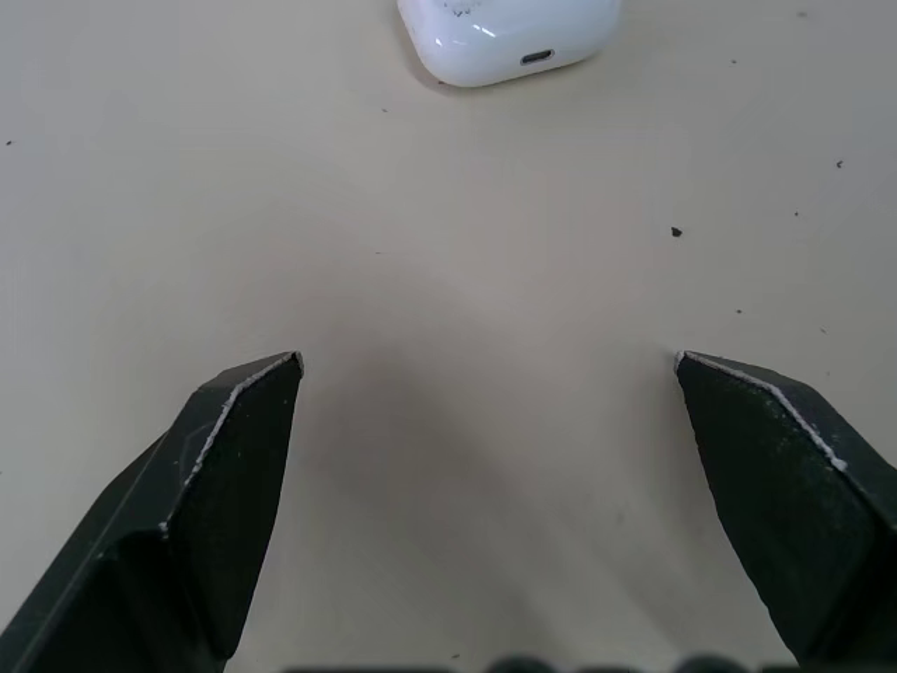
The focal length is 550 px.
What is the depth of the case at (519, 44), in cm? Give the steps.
Physical size: about 4.5 cm
Edges: (412, 44), (604, 44)
Size in pixels = 604 - 412 = 192 px
Depth = focal length * physical size / size in pixels = 550 * 4.5 / 192 = 12.9 cm
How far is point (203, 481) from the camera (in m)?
0.063
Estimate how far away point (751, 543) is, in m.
0.077
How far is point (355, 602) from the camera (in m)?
0.086
